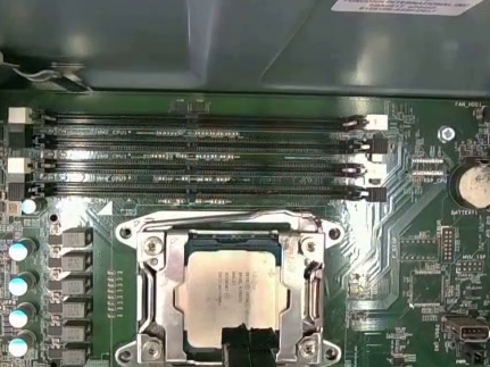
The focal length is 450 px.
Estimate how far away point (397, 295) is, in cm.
21.2
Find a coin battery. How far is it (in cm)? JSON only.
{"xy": [472, 184], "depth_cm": 20.6}
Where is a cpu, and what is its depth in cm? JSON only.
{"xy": [227, 294], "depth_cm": 19.9}
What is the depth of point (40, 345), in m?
0.202
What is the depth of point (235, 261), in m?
0.198
